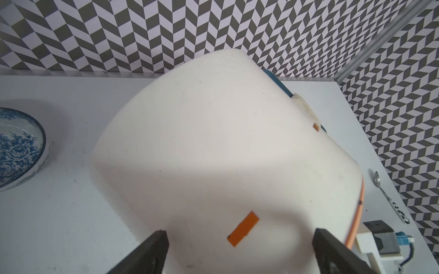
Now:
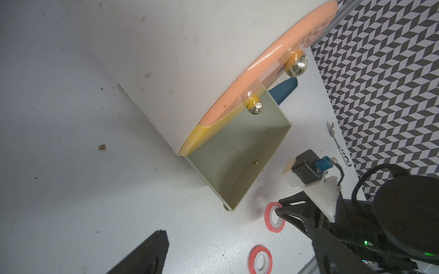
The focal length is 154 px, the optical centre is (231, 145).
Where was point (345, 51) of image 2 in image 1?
[381, 85]
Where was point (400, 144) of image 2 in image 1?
out of view
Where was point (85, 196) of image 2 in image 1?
out of view
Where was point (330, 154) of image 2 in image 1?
[379, 212]
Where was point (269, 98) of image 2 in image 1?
hidden
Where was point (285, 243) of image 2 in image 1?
out of view
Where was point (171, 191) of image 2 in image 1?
out of view
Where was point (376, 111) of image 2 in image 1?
[435, 153]
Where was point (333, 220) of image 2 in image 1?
out of view
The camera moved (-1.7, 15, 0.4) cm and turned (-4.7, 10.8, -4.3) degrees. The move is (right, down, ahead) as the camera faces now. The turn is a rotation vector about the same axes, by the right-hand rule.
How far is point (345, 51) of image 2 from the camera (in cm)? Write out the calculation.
In image 1: (381, 85)
Lens distortion: small, but non-square pixels can throw off triangulation
Depth by eye ~ 65.8 cm
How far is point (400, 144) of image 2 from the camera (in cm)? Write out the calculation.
In image 1: out of view, so can't triangulate
Depth by eye ~ 57.0 cm
